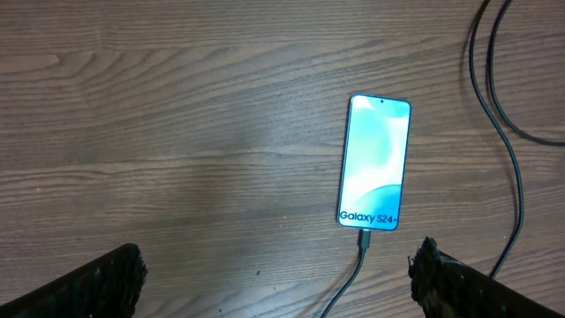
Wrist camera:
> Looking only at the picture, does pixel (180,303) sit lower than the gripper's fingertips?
yes
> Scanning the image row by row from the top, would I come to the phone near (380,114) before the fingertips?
yes
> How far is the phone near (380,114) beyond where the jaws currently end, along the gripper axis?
around 26 cm
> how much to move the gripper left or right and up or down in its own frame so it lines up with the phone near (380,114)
right by 11 cm / down by 3 cm
